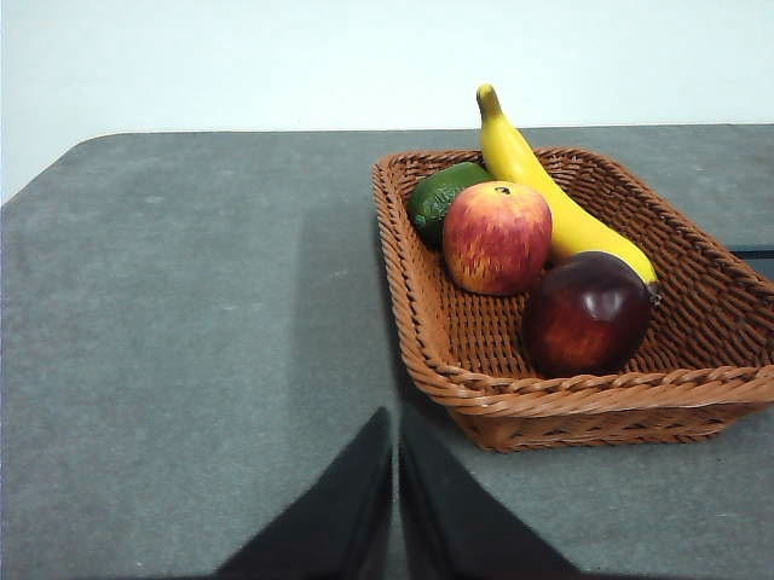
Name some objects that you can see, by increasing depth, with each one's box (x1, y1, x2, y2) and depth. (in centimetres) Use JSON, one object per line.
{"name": "dark purple fruit", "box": [521, 251, 652, 377], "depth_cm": 26.6}
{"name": "brown wicker basket", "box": [372, 147, 774, 452], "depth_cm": 30.0}
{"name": "red apple", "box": [443, 181, 553, 296], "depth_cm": 32.9}
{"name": "green avocado", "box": [406, 162, 495, 249], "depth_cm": 39.4}
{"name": "yellow banana", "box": [476, 85, 657, 295], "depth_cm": 41.2}

